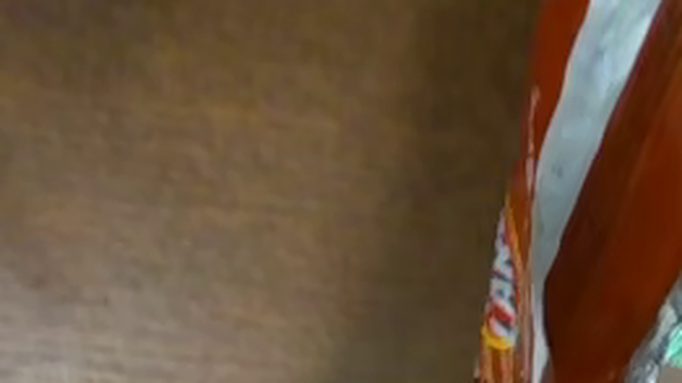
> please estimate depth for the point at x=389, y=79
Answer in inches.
5.3 in
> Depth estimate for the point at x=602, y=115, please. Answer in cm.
10.0 cm
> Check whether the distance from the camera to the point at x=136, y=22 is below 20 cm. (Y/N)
Y
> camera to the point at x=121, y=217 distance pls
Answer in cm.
15.5 cm
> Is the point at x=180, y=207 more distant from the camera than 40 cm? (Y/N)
N
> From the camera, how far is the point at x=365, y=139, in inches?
5.4 in
